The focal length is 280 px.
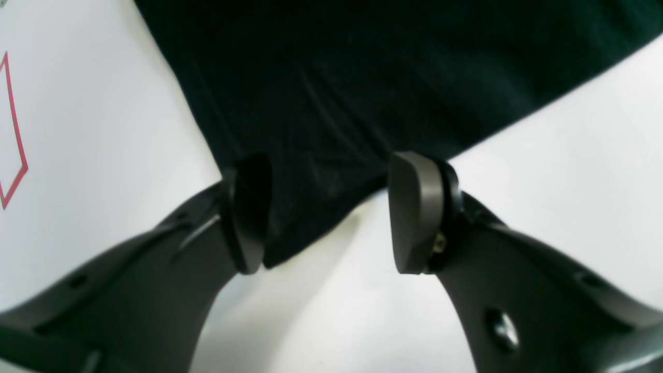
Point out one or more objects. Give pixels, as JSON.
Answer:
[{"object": "T-shirt", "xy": [321, 129]}]

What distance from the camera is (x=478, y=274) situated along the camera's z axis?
74mm
